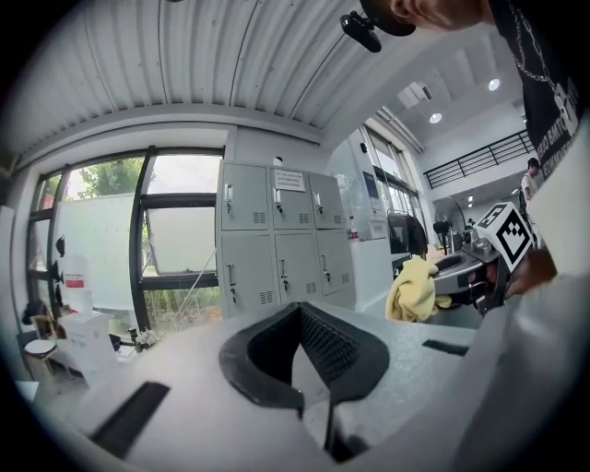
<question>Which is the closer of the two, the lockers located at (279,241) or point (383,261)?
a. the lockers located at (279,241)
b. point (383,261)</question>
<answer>a. the lockers located at (279,241)</answer>
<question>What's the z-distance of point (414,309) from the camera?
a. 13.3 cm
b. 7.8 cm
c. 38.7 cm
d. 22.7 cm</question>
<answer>a. 13.3 cm</answer>
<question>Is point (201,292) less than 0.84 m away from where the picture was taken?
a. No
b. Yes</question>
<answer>a. No</answer>
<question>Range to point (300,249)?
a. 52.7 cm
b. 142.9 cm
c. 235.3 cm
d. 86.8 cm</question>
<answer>d. 86.8 cm</answer>
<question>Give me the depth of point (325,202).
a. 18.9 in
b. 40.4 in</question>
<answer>b. 40.4 in</answer>
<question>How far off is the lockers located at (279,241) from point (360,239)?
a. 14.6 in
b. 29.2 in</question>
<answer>b. 29.2 in</answer>
